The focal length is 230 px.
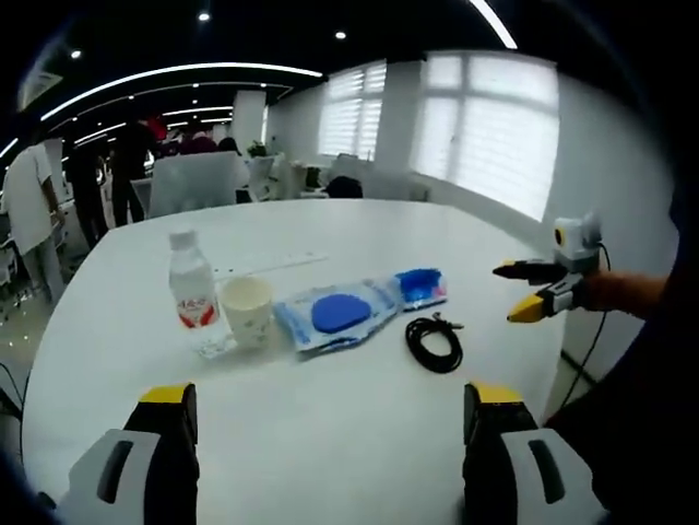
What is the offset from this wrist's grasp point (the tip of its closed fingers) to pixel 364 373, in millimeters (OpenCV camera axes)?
(26, 79, 154)

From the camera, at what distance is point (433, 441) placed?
7.75 inches

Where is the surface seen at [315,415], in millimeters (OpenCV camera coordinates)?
(-35, 161, 224)

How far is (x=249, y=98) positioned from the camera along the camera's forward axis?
153.22 inches

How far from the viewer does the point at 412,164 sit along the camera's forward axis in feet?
7.82

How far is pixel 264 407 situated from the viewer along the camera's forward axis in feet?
0.73

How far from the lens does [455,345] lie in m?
0.31

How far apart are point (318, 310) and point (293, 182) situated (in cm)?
222.3

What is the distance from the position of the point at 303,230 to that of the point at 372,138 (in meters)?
2.75

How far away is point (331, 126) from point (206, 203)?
3294 mm

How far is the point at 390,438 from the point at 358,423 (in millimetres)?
40

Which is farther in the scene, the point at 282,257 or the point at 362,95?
the point at 362,95

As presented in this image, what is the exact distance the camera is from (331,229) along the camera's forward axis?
669 millimetres

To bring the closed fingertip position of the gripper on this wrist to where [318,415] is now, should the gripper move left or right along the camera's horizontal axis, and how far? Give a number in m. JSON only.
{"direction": "left", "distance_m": 0.028}

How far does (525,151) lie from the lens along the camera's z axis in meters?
1.30

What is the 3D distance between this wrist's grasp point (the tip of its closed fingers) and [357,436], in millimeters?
152

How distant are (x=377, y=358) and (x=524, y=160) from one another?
2085 mm

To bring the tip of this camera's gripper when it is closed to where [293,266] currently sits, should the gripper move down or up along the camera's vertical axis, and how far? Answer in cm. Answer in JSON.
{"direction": "up", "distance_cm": 6.3}

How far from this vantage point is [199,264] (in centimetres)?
22.7

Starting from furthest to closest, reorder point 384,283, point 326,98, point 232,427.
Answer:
point 326,98, point 384,283, point 232,427

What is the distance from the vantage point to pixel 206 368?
0.829 feet

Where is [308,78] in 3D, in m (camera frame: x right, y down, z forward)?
(-0.754, -3.925, 3.413)

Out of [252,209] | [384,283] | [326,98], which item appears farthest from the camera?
[326,98]

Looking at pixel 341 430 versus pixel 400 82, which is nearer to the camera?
pixel 341 430

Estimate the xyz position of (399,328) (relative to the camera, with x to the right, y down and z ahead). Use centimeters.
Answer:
(8.3, 8.7, 34.7)

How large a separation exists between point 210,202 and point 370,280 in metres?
0.94

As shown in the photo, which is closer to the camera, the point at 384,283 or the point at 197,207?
the point at 384,283
